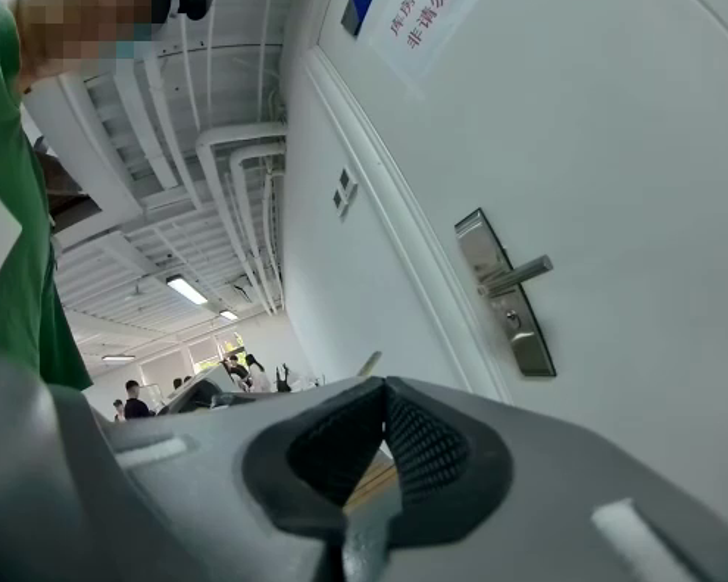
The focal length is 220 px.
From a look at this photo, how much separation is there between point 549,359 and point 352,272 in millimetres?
710

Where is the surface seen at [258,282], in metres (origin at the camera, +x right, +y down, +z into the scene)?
(-1.677, -0.108, 3.393)

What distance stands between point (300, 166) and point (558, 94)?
3.717ft

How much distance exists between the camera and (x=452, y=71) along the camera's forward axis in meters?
0.237

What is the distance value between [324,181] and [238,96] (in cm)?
100.0

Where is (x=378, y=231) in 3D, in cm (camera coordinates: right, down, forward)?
(3.9, -16.3, 59.3)

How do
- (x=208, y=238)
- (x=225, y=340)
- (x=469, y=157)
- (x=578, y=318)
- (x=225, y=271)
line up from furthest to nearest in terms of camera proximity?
(x=225, y=340), (x=225, y=271), (x=208, y=238), (x=469, y=157), (x=578, y=318)

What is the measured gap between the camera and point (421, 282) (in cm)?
48.9

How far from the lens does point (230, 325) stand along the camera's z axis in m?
4.338

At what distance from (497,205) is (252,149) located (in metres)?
1.469

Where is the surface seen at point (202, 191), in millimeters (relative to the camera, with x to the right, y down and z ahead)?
(-1222, -705, 1385)

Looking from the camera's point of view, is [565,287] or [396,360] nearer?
[565,287]

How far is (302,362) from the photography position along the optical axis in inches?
188.30

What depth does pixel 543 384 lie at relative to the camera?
305 mm

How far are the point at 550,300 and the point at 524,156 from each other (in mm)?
207

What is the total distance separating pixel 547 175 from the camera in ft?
0.662

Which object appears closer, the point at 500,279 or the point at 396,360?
the point at 500,279

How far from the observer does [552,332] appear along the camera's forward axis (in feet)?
0.881

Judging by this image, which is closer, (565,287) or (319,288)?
(565,287)

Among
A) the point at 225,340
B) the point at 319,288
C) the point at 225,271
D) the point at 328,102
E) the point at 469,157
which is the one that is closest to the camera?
the point at 469,157

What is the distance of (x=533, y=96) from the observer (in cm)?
16.8

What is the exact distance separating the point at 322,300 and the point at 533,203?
4.618ft

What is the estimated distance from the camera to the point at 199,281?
2.824m
